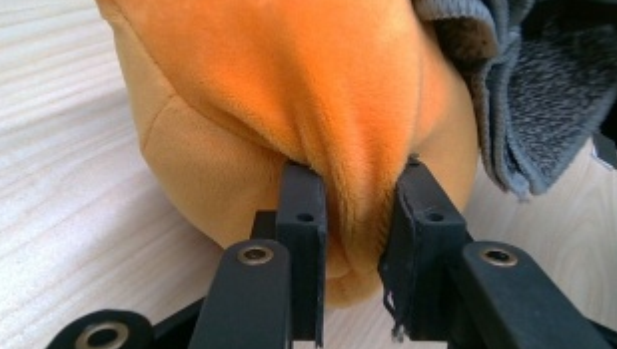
What's the depth to the point at <212, 156>?
Answer: 10.0 centimetres
What's the depth to the point at <256, 122>?
Answer: 9.0 centimetres
What's the depth to the point at <408, 36>?
Answer: 10.2 centimetres
